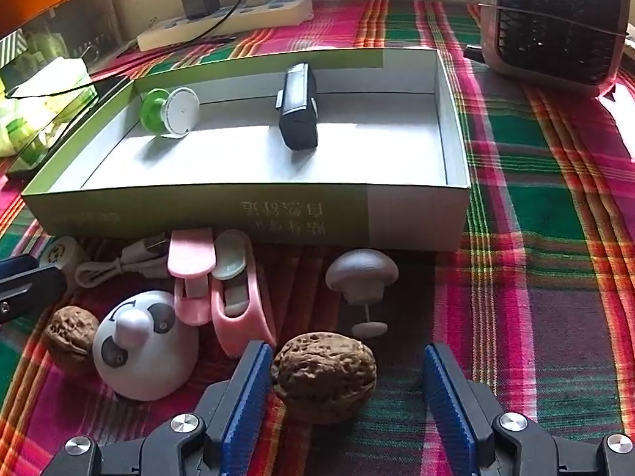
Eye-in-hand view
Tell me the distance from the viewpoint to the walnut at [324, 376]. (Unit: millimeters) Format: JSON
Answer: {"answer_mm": 98}
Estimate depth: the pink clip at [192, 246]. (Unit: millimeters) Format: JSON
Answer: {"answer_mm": 132}
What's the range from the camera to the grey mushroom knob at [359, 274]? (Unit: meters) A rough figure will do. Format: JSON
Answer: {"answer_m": 0.13}
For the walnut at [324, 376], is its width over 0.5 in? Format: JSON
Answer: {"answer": true}
